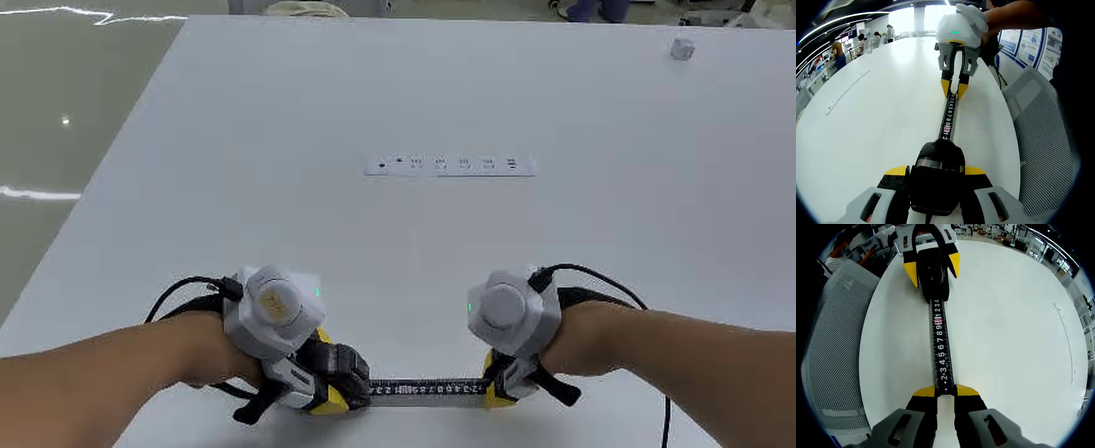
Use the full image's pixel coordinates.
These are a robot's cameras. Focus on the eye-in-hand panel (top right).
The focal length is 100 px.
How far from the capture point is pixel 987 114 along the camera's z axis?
224mm

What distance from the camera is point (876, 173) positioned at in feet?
0.40

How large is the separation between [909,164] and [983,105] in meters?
0.22

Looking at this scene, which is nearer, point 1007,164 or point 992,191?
point 992,191

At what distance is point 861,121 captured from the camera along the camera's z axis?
0.18 meters

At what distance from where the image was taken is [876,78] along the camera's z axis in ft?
0.99

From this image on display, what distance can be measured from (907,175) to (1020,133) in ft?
0.94

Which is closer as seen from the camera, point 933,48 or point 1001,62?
point 933,48

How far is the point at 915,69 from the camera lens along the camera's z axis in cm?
34.0

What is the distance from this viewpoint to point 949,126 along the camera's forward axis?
0.18m

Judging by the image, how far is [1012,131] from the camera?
0.642ft

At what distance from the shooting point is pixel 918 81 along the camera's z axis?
0.936 feet

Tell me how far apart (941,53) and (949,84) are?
0.07m

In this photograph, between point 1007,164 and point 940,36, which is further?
point 1007,164

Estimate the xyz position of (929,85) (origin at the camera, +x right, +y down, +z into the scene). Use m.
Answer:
(-0.031, -0.095, 0.277)

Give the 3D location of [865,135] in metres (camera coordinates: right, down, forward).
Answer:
(-0.156, 0.036, 0.162)

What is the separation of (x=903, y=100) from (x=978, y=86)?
23.8 centimetres
